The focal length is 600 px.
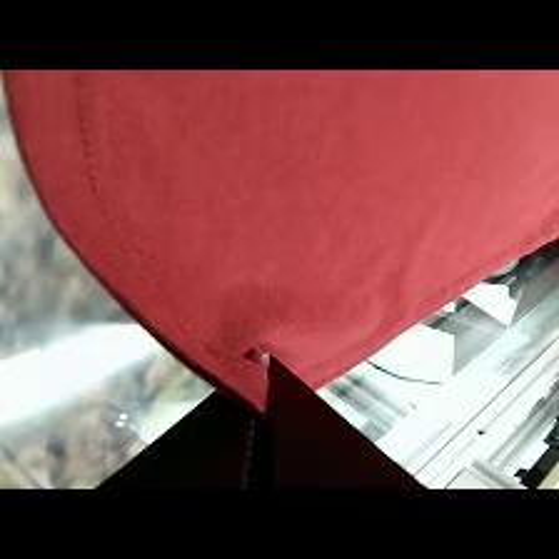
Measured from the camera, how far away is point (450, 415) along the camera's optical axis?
417mm

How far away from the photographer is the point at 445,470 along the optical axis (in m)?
0.452

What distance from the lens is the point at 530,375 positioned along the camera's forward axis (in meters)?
0.516

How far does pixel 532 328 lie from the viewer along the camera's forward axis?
465 millimetres

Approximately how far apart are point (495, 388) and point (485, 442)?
4.9 cm

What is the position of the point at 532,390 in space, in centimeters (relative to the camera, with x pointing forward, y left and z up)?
(51.2, -23.2, -8.7)

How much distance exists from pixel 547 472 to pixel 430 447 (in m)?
0.477

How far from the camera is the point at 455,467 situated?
0.455 meters

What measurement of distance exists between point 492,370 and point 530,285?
0.221 ft

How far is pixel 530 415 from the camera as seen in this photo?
24.19 inches

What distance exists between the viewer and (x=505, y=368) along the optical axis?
457mm

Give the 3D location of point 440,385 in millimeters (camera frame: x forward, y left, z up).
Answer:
(384, -115, -62)

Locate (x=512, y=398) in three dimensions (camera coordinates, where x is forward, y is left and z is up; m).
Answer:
(0.500, -0.210, -0.091)

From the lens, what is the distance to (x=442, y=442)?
42.7cm

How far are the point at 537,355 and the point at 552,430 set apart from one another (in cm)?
22.3

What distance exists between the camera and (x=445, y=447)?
433 millimetres
